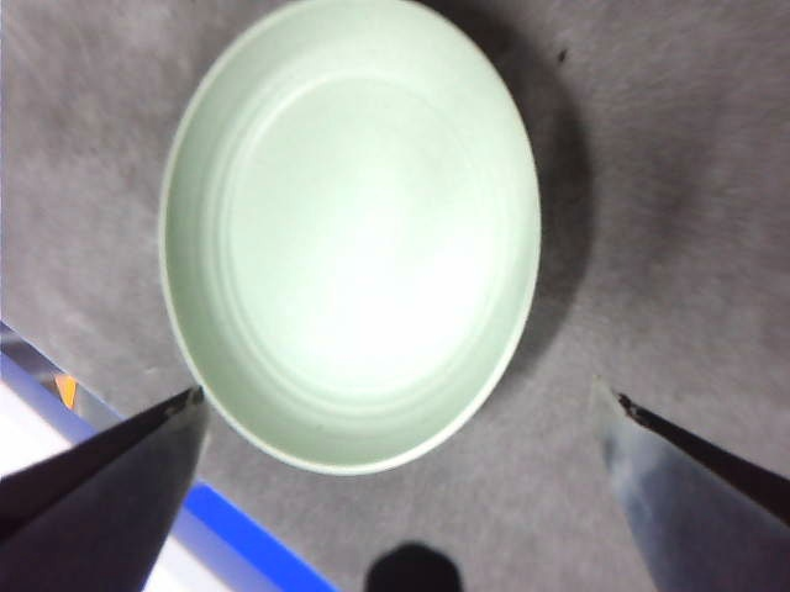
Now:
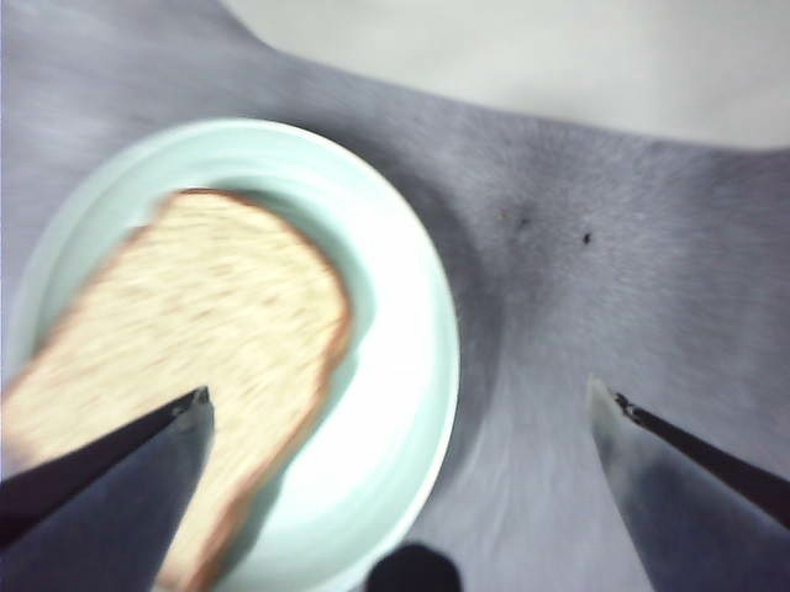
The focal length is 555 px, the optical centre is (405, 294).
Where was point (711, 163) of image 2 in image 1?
out of view
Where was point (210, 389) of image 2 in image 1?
[231, 228]
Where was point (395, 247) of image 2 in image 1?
[379, 88]
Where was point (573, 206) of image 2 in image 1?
[549, 22]
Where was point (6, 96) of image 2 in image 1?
out of view
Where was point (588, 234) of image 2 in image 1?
[564, 52]
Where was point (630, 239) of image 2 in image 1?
[606, 52]
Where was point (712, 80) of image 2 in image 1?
out of view
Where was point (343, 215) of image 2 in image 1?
[335, 61]
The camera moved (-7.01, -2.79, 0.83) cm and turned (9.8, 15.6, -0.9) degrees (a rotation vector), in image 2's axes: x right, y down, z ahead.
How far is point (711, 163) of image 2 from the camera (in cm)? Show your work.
Match in image 1: out of view, so can't triangulate
Depth: about 20.5 cm
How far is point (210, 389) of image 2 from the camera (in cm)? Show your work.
Match in image 1: (231, 228)
Lens distortion: small
Without the rotation = (231, 228) rotated by (-9.8, -15.6, 0.9) degrees = (47, 317)
Shift in x = 47 - 210 = -163 px
Pixels from centre = 47 - 405 = -358 px
Depth = (focal length * move right - pixels from centre * move ahead) / shift = (555 * (-7.01) - (-358) * 0.83) / (-163) = (-3890.55 - (-297.14)) / (-163) = -3593.41 / (-163) = 22.0 cm
